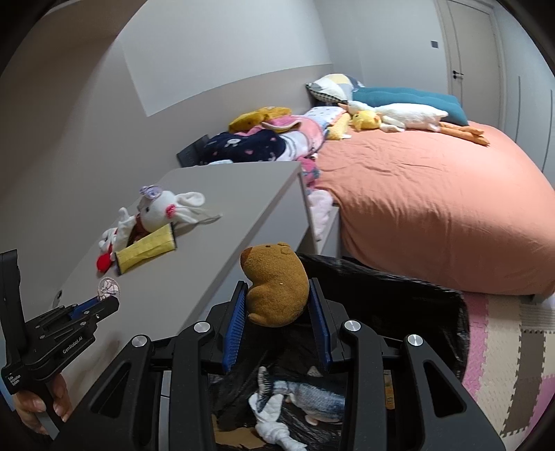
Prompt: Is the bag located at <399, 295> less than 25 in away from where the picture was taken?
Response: Yes

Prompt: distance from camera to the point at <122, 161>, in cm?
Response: 49.8 cm

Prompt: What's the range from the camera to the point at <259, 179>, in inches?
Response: 16.5 in

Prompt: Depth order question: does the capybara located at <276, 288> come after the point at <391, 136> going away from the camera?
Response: No

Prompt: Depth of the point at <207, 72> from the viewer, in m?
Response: 0.666 m

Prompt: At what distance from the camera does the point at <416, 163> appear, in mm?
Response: 821 mm

